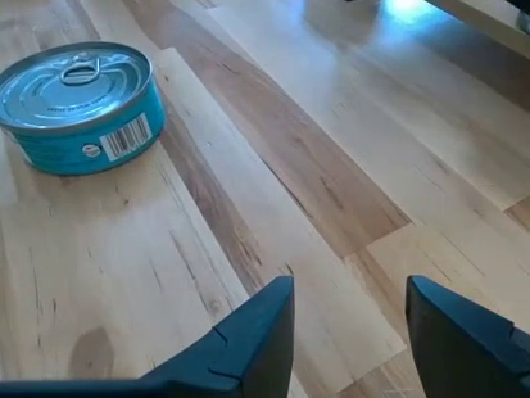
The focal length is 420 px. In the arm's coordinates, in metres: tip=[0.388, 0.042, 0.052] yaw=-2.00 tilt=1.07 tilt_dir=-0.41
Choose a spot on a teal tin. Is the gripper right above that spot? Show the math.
Teal tin: at (72, 99)
Spot straight below the gripper: (351, 382)
Gap right in the picture: about -0.138 m
Gap up in the picture: about 0.128 m
Picture right, in the arm's axes = (cos(yaw), sin(yaw)) = (cos(-2.00), sin(-2.00)) = (-0.416, -0.909)
Picture up, in the arm's axes = (-sin(yaw), cos(yaw)) = (0.909, -0.416)
Move = gap right * picture right + gap up * picture up = -0.138 * (-0.416, -0.909) + 0.128 * (0.909, -0.416) = (0.174, 0.072) m
Target = tip + move = (0.388, 0.042) + (0.174, 0.072) = (0.562, 0.114) m
Length of the move = sqrt(0.174^2 + 0.072^2) = 0.188 m
Lined up (within 0.02 m)? 0.188 >= 0.02, so no
